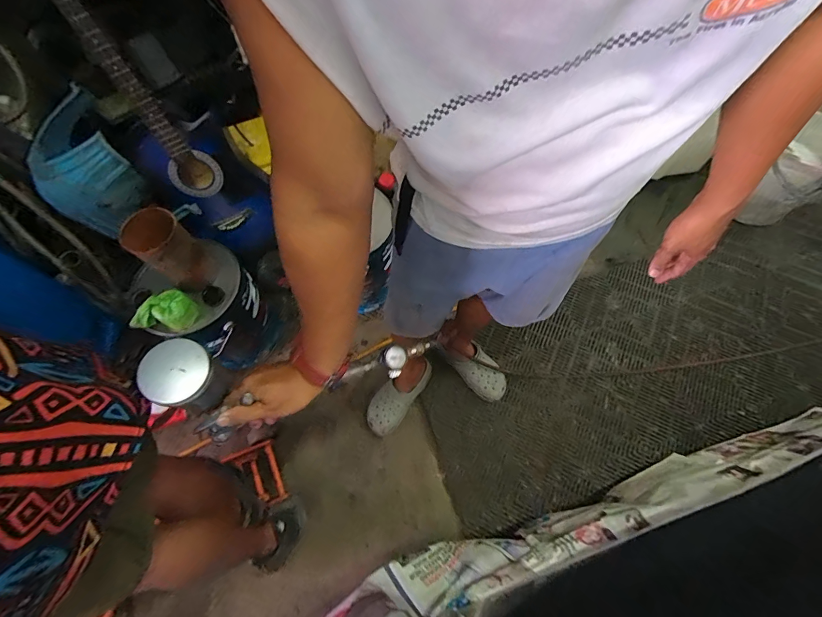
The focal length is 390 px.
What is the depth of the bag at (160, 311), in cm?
95.9
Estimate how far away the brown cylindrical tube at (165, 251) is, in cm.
96.3
